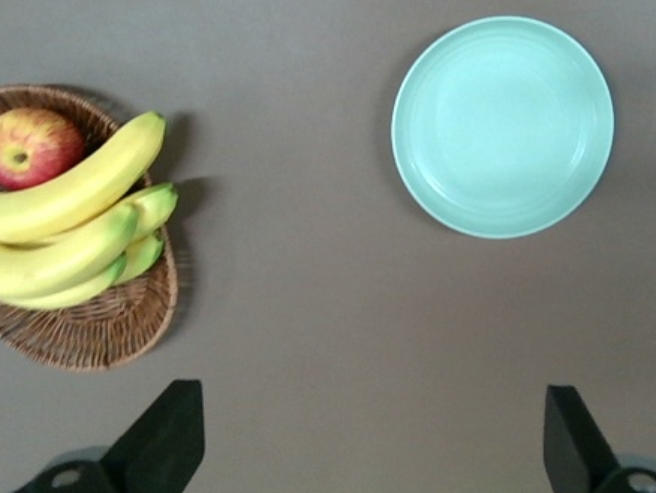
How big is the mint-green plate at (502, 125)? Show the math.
Actual span ≈ 19.8 cm
Edges: (503, 17), (503, 237)
Span in pixels = 237 - 17 = 220 px
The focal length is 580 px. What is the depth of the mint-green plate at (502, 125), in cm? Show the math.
Depth = focal length * actual span / span in pixels = 580 * 19.8 / 220 = 52.2 cm
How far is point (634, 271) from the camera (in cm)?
58.2
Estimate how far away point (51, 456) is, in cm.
63.5
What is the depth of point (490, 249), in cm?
57.6
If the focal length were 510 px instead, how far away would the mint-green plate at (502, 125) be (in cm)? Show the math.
Depth = focal length * actual span / span in pixels = 510 * 19.8 / 220 = 45.9 cm
